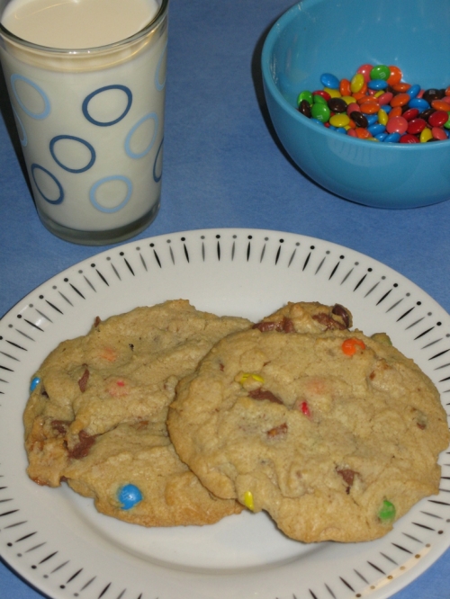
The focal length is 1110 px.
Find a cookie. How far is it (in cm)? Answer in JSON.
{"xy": [124, 415], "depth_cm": 42.4}
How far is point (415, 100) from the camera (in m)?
0.550
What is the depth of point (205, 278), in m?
0.485
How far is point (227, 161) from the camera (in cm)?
56.5
